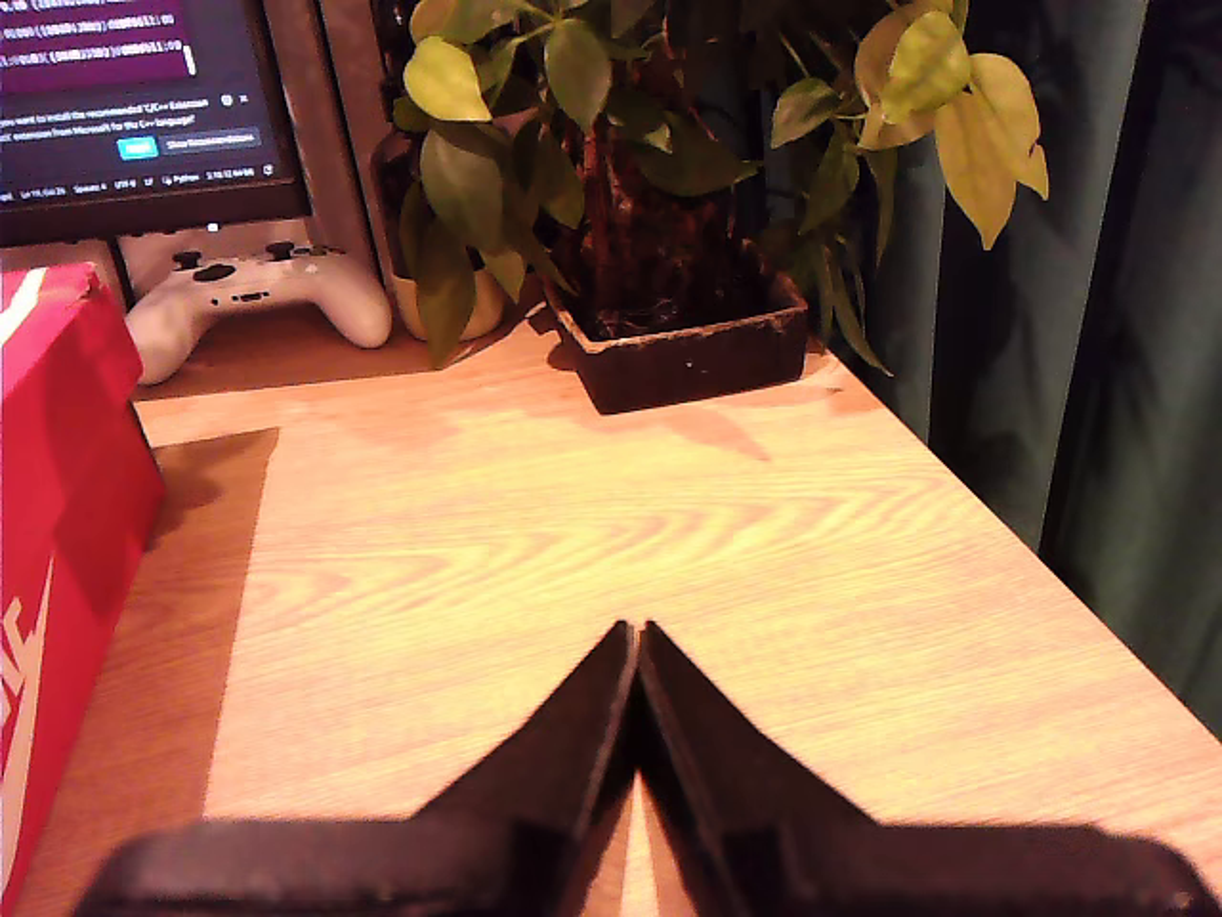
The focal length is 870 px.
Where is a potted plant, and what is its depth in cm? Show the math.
Location: (575, 163)
Edges: (403, 205), (1011, 205)
Apparent size = 1011 - 403 = 608 px
True size ~ 29.9 cm
Depth = focal length * true size / apparent size = 870 * 29.9 / 608 = 42.8 cm
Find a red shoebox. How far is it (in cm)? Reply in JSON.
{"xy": [83, 488], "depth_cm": 32.1}
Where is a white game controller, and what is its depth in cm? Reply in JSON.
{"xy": [167, 323], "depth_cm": 51.8}
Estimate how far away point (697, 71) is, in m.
0.402
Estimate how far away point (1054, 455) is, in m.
0.670
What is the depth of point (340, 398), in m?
0.495
